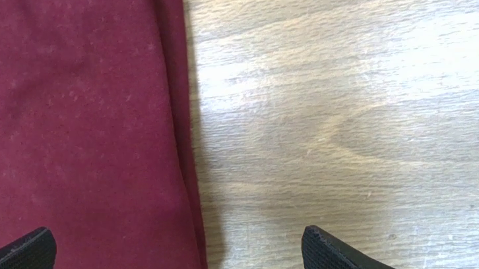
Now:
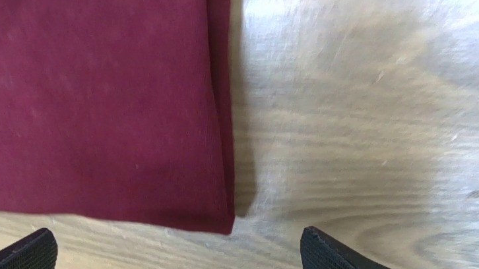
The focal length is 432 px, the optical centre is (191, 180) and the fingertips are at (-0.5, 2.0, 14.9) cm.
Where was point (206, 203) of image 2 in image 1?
[184, 260]
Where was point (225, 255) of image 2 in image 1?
out of view
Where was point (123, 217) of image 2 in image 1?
out of view
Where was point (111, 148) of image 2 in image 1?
[101, 223]
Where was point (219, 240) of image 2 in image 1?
out of view
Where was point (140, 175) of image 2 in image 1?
[127, 244]
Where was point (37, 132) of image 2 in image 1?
[37, 215]
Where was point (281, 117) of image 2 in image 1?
[237, 188]
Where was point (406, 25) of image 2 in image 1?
[322, 114]
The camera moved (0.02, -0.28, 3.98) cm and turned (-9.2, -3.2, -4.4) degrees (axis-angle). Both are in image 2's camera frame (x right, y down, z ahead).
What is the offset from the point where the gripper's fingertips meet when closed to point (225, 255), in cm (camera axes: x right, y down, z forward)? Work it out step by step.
In image 1: out of view, so can't triangulate
Estimated depth: about 19.5 cm
Right of the camera = (x - centre x) * depth / focal length = (225 - 191) * 19.5 / 432 = 1.5 cm
Down from the camera = (y - centre y) * depth / focal length = (255 - 180) * 19.5 / 432 = 3.4 cm
Offset = (right, down, depth) - fingertips = (1.5, 3.4, 19.5) - (-0.5, 2.0, 14.9) = (2.0, 1.4, 4.6) cm
Would the fingertips close on that exact spot? no
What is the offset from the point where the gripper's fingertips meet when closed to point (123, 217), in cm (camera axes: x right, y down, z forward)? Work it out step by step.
In image 1: out of view, so can't triangulate
Estimated depth: about 20.4 cm
Right of the camera = (x - centre x) * depth / focal length = (123 - 191) * 20.4 / 432 = -3.2 cm
Down from the camera = (y - centre y) * depth / focal length = (217 - 180) * 20.4 / 432 = 1.7 cm
Offset = (right, down, depth) - fingertips = (-3.2, 1.7, 20.4) - (-0.5, 2.0, 14.9) = (-2.7, -0.3, 5.5) cm
Would the fingertips close on that exact spot? no
